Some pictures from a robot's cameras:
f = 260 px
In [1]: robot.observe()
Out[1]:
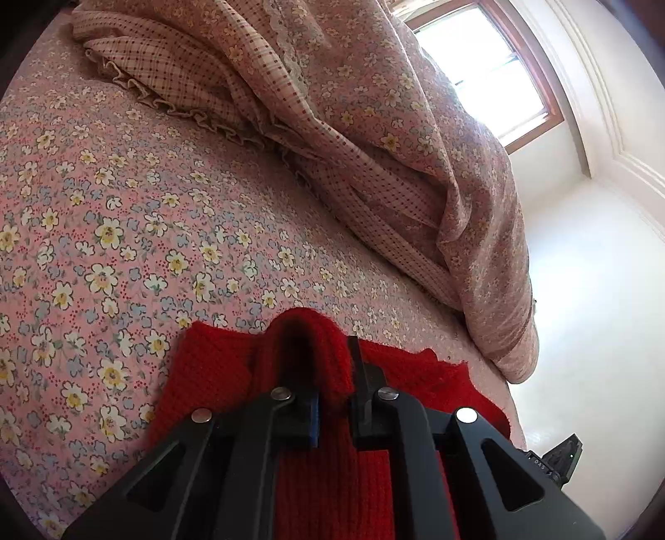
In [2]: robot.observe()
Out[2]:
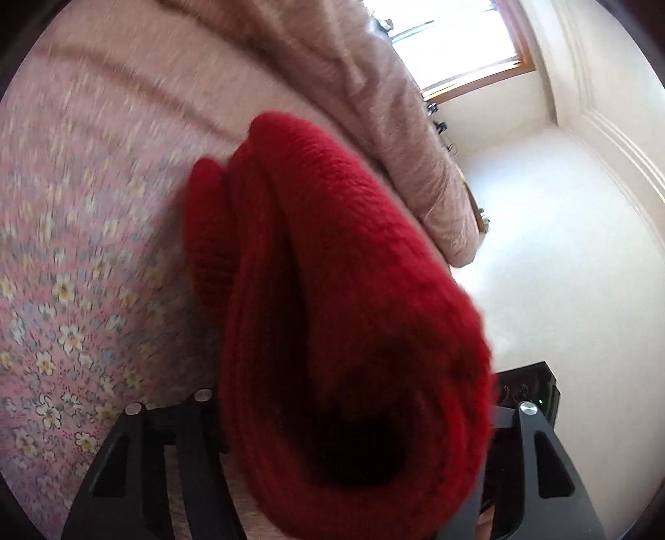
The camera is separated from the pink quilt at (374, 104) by thirteen inches.
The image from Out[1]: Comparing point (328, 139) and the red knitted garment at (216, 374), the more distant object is point (328, 139).
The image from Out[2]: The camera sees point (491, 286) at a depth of sixty-three inches.
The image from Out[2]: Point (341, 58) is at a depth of ten inches.
